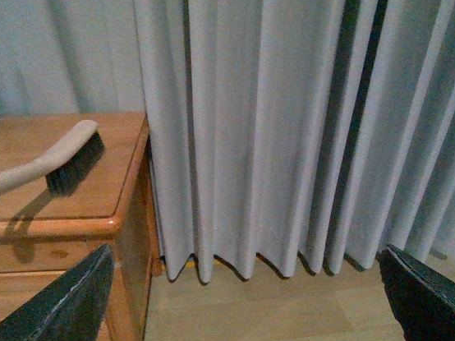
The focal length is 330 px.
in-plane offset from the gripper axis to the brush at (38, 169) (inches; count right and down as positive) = [-8.7, 4.3]
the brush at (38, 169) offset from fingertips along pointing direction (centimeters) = 26.5
